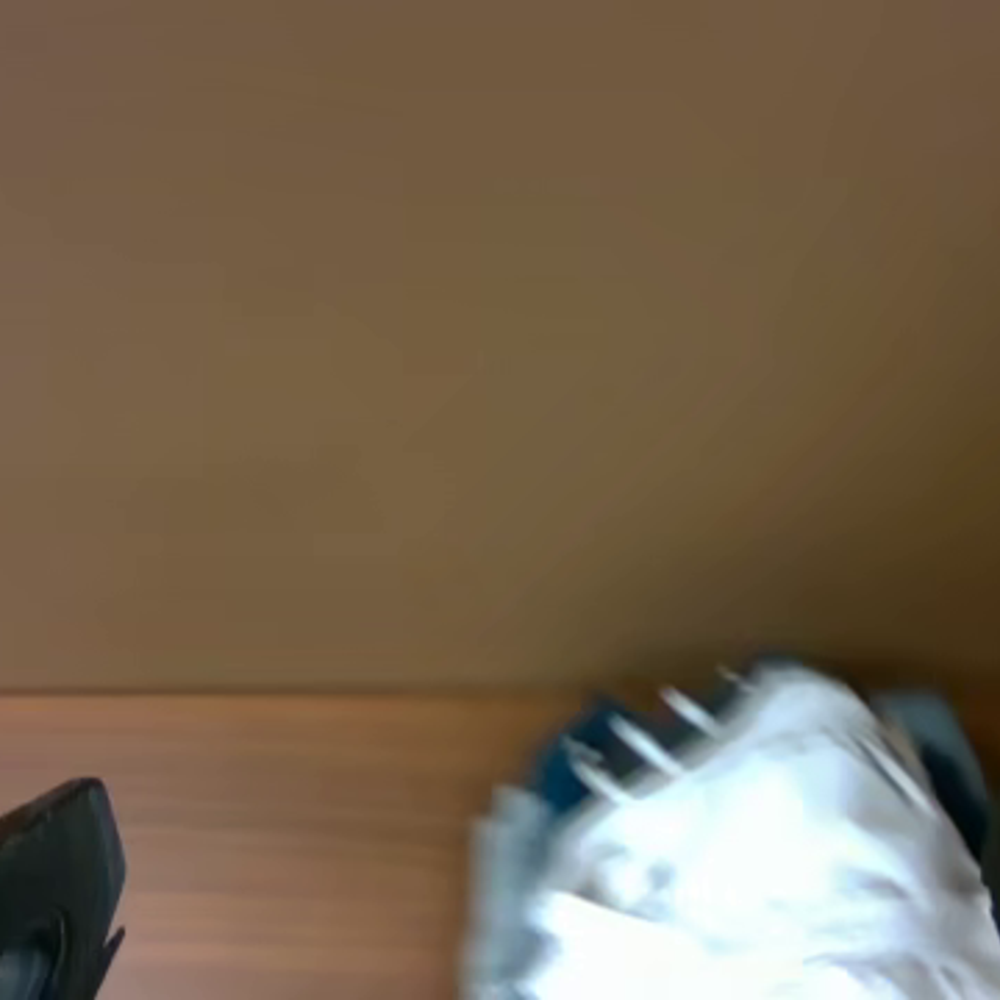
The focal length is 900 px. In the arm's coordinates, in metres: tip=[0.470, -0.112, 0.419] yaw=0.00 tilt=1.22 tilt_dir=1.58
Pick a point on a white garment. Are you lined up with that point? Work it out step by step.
White garment: pixel (762, 876)
Spot straight below the gripper: below the image
Error right in the image ~ 0.066 m
Error up in the image ~ 0.113 m
Image right, in the arm's axes = (cos(yaw), sin(yaw)) = (cos(0.00), sin(0.00)) = (1.000, 0.000)
Image up, in the arm's axes = (-sin(yaw), cos(yaw)) = (0.000, 1.000)
Move = error right * image right + error up * image up = 0.066 * (1.000, 0.000) + 0.113 * (0.000, 1.000) = (0.066, 0.113) m
Target = tip + move = (0.470, -0.112) + (0.066, 0.113) = (0.536, 0.001) m
Length of the move = sqrt(0.066**2 + 0.113**2) = 0.131 m
Lined up (within 0.02 m)? 0.131 >= 0.02, so no
